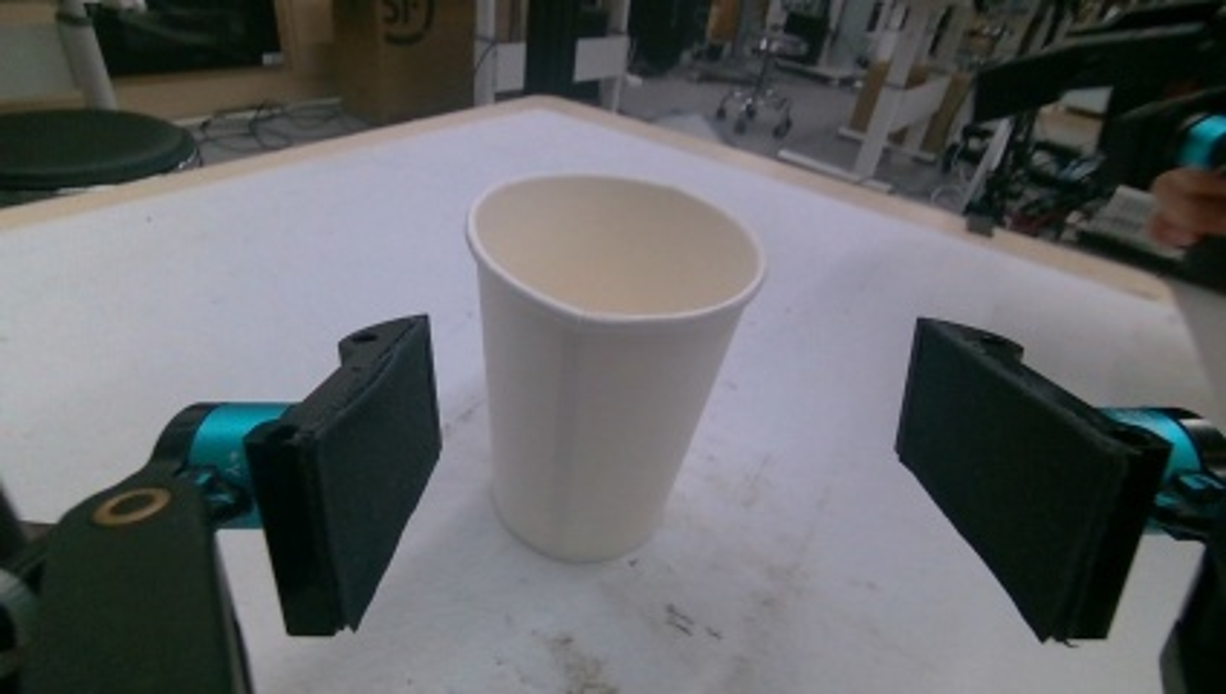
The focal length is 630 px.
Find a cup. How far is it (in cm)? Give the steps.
Pixel: (620, 267)
Opposite edges: (617, 180), (617, 553)
Apparent size = 553 - 180 = 373 px
True size ≈ 10.6 cm
Depth = focal length × true size / apparent size = 630 × 10.6 / 373 = 17.9 cm
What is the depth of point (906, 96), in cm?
239.8
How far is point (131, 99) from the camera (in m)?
2.040
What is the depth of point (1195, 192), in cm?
25.6
